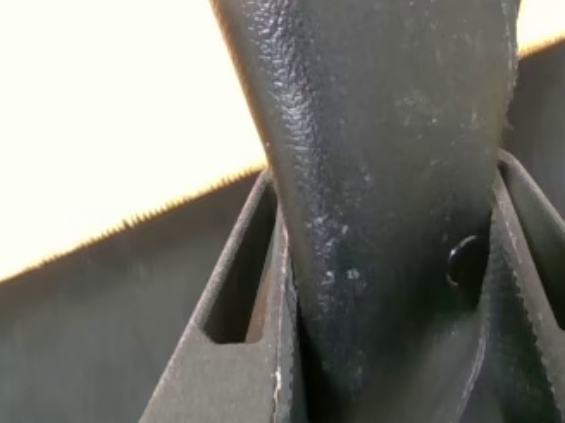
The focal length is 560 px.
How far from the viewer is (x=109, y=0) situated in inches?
10.11

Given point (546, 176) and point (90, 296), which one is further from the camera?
point (90, 296)

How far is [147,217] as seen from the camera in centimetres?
27.1

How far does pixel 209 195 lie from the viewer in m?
0.27

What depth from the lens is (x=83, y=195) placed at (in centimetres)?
26.3

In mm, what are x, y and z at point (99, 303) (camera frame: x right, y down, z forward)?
(-86, 44, 277)

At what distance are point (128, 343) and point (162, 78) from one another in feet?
0.41

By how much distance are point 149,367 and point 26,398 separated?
0.06 m

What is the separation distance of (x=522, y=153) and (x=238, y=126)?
0.443 feet

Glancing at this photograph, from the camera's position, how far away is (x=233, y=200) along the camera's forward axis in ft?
0.88

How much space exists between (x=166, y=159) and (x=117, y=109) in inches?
1.24

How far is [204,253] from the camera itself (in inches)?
10.68

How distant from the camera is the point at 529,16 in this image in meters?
0.20

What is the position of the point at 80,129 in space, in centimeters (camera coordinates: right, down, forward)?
(-9.1, -3.7, 26.1)

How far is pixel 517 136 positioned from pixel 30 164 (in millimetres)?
227

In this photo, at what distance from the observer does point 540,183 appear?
25.5 centimetres

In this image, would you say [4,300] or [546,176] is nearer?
[546,176]

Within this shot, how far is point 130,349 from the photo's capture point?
10.90 inches

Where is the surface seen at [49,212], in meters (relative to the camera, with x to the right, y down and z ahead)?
(-0.105, 0.000, 0.264)

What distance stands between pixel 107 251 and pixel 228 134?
3.21 inches

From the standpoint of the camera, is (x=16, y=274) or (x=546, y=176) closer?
(x=546, y=176)
